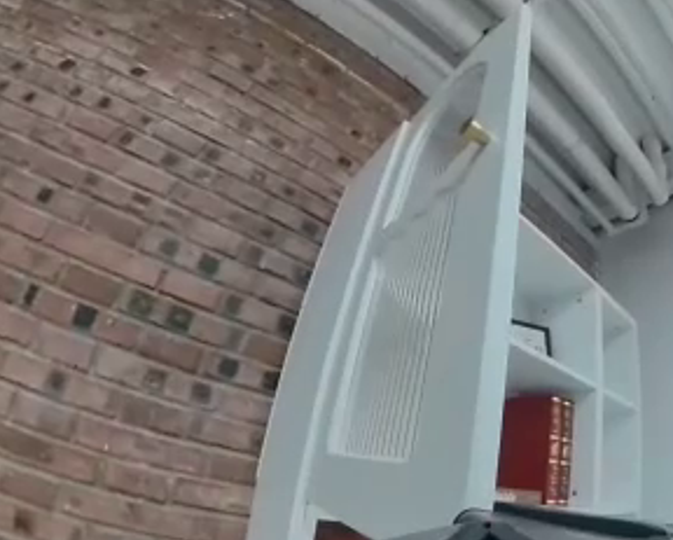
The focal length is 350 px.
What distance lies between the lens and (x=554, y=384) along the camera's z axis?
0.70 meters

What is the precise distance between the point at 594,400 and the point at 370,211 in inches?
27.63

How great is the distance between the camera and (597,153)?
4.382 ft

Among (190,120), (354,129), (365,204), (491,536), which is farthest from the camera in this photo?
(354,129)

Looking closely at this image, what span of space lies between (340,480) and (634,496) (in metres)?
0.98

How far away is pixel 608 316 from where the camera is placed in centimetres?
87.0

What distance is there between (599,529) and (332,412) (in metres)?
0.31

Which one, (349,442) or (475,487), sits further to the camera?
(349,442)

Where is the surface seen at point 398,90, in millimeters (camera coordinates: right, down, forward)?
(177, -629, 1211)

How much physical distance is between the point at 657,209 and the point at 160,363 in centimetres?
197.7

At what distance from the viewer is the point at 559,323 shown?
2.861ft

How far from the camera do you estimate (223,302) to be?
0.74 meters

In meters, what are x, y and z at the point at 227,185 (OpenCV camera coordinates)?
(-0.241, -0.185, 0.836)

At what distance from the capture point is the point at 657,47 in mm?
966

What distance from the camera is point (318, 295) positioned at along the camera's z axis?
2.038 ft

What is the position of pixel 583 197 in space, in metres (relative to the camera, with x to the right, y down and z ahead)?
(1.004, -0.362, 1.266)

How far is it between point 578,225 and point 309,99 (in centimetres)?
131.7

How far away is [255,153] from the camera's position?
0.89m

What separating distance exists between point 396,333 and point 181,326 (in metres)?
0.53

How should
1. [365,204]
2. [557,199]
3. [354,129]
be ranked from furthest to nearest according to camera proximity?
[557,199], [354,129], [365,204]

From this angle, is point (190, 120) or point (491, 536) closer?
point (491, 536)

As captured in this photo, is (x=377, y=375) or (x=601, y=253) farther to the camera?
(x=601, y=253)

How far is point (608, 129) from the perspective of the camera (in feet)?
3.22
